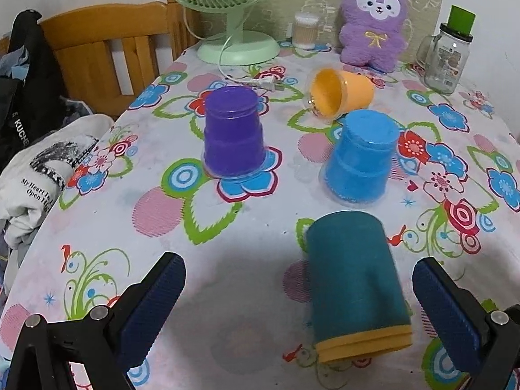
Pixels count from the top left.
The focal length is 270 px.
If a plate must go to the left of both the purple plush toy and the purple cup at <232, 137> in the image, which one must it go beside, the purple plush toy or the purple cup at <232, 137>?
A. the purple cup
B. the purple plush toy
A. the purple cup
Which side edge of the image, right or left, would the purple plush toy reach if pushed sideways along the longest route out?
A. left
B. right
A. left
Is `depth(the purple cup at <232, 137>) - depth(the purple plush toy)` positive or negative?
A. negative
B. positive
A. negative
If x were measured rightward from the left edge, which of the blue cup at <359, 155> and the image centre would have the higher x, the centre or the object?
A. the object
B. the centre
A. the object
